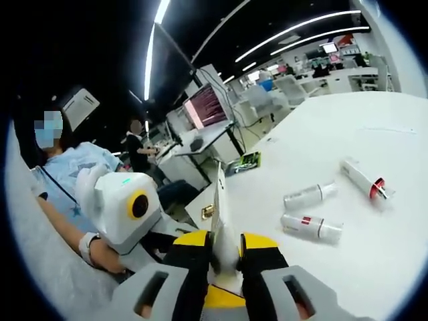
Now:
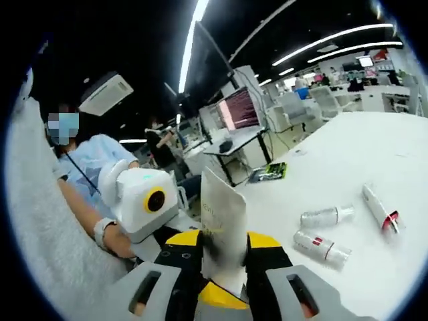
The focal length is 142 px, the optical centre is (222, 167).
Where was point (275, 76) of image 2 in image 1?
[238, 72]
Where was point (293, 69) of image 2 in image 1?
[255, 63]
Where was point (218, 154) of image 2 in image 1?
[190, 153]
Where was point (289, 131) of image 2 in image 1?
[258, 123]
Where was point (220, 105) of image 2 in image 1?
[186, 105]
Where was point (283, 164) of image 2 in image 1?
[257, 153]
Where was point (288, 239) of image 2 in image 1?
[276, 224]
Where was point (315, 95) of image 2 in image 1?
[280, 85]
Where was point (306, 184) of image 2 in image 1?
[283, 169]
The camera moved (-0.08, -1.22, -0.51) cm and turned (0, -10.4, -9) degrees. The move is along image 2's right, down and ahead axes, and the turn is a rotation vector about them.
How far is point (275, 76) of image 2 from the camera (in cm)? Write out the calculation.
In image 1: (238, 72)
Lens distortion: too large to triangulate
Depth: about 447.6 cm
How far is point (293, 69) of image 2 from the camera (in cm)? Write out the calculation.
In image 1: (255, 63)
Lens distortion: too large to triangulate
Depth: about 408.9 cm
